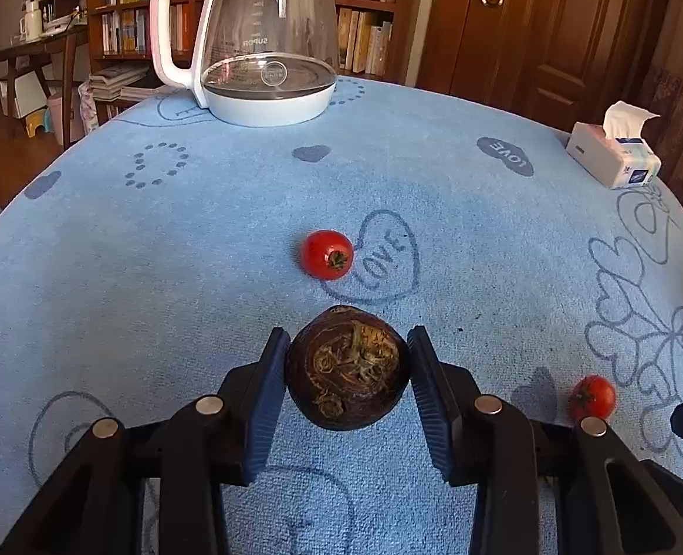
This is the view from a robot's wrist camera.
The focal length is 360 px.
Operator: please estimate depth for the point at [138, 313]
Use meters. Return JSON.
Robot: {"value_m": 0.172}
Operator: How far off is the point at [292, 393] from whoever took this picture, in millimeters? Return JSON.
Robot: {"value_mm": 114}
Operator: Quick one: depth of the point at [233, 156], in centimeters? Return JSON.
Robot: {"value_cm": 27.9}
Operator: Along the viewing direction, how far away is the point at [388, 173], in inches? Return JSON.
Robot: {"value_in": 11.3}
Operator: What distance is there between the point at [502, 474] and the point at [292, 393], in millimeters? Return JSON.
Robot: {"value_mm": 72}
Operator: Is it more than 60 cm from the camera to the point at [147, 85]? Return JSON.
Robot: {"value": true}
